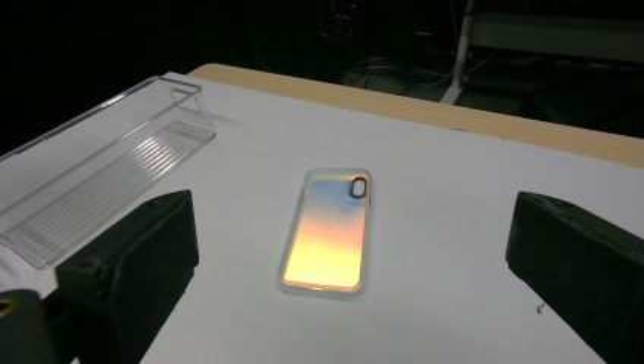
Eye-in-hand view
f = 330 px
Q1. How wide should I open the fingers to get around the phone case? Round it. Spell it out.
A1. Seven centimetres

